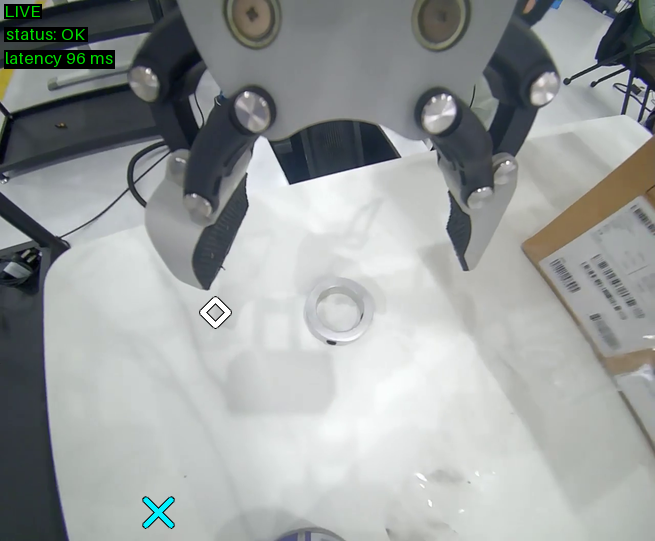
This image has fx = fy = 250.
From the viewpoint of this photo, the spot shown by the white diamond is 177 mm away.
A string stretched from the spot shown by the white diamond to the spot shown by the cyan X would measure 122 mm.
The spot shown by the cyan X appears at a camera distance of 123 mm.
